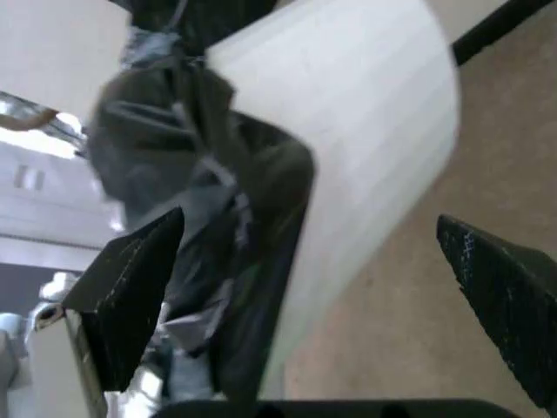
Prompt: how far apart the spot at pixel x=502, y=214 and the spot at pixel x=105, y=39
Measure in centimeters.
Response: Approx. 78.1 centimeters

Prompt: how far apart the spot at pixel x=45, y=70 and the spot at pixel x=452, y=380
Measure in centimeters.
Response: Approx. 96.2 centimeters

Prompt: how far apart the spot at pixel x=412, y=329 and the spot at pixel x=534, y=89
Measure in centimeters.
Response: Approx. 39.3 centimeters

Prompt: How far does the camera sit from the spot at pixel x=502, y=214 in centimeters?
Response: Approx. 49.4 centimeters

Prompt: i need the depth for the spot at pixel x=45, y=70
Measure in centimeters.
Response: Approx. 61.9 centimeters

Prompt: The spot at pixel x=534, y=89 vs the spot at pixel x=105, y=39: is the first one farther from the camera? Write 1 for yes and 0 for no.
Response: 0

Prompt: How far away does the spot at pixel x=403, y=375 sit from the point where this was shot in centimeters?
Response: Approx. 59.6 centimeters

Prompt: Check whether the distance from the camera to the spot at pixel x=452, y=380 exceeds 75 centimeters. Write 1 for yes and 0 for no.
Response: 0

